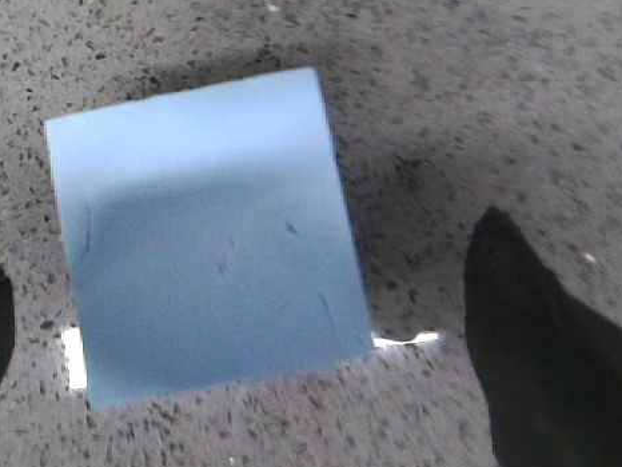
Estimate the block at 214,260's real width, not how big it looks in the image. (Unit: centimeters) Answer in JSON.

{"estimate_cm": 5.8}

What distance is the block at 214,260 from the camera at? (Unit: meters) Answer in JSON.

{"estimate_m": 0.133}

